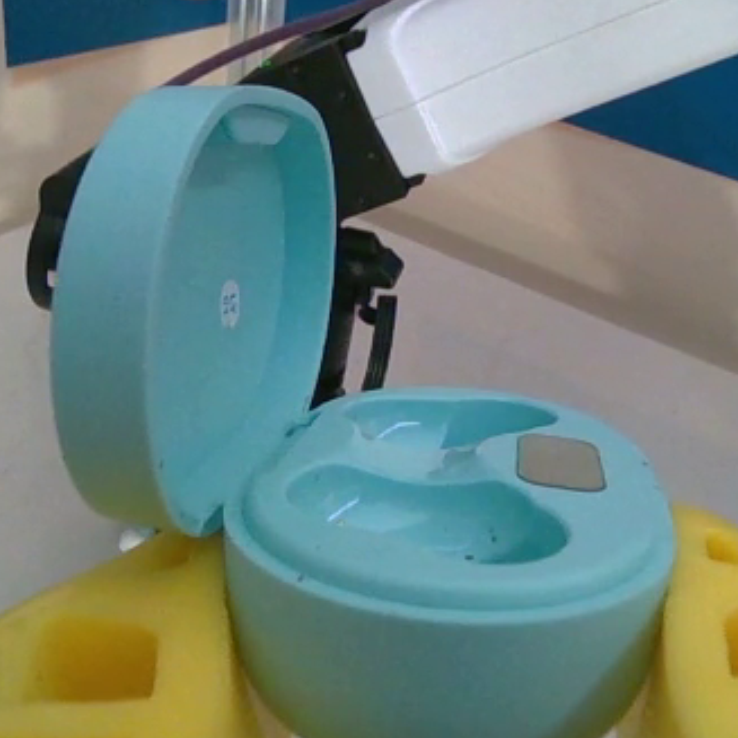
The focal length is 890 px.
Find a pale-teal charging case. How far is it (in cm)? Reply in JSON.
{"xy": [479, 624], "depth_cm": 6.6}
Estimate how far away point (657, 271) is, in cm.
78.5
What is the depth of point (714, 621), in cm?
6.9
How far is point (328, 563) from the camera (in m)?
0.070
